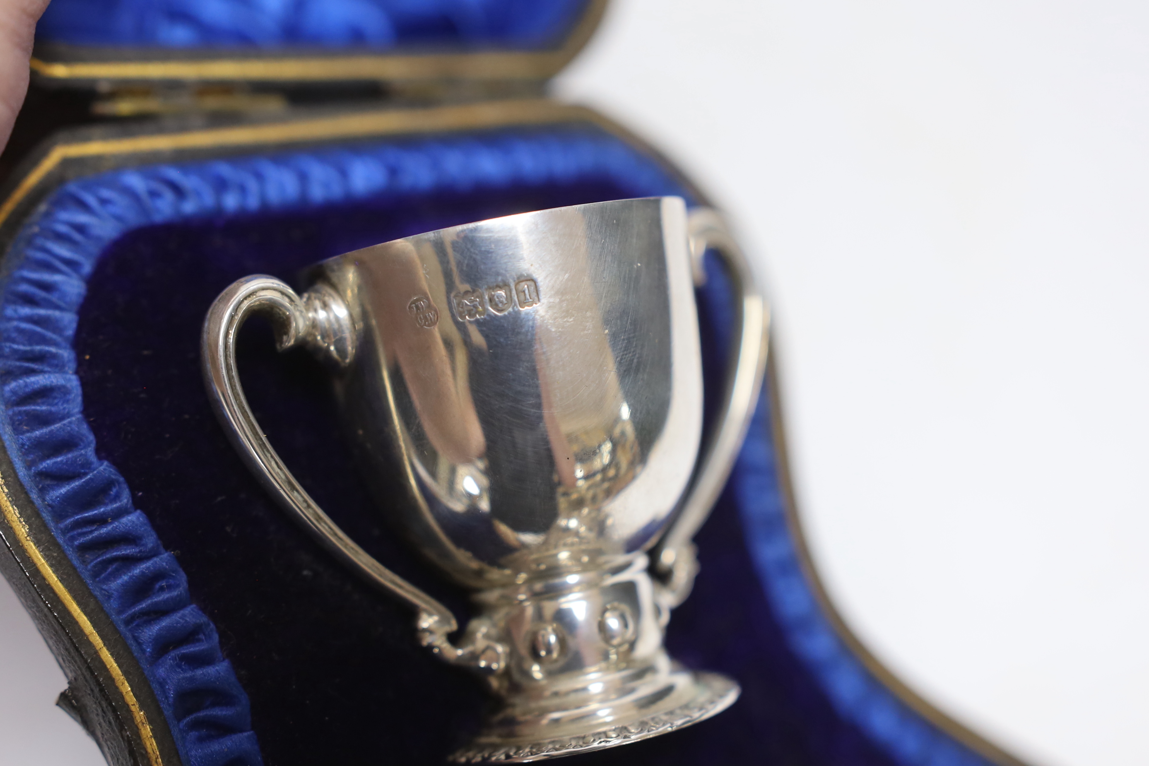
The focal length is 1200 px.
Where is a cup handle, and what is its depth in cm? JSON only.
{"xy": [263, 460], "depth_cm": 13.4}
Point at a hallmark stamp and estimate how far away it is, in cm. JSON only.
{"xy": [494, 299], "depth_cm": 13.2}
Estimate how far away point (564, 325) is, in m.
0.134
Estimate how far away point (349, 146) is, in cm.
17.6
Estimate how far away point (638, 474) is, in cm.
14.2
